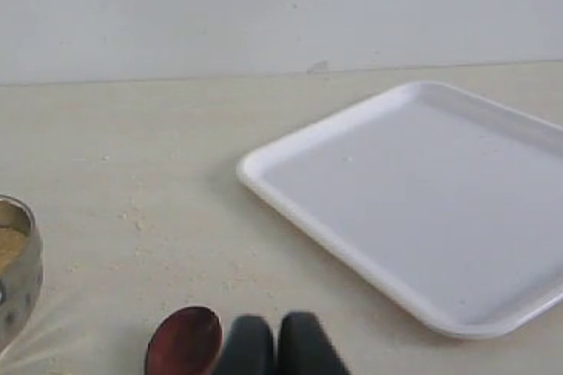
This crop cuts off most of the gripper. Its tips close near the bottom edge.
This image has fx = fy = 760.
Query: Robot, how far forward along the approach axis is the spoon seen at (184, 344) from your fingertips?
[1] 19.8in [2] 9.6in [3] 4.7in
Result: [2] 9.6in
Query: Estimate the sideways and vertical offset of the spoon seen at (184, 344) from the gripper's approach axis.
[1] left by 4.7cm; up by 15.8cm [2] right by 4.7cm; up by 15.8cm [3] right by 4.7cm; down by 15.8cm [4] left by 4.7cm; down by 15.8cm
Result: [4] left by 4.7cm; down by 15.8cm
